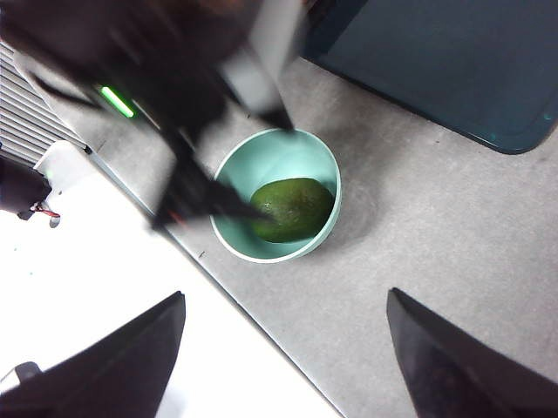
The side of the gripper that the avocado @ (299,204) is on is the right.
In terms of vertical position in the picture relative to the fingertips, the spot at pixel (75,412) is further down.
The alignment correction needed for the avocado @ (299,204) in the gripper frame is 1.1 centimetres right and 4.1 centimetres down.
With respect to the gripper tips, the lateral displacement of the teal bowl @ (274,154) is 1.1 centimetres left.
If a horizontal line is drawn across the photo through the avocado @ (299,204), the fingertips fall below it.
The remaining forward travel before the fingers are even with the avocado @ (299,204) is 19.5 centimetres.
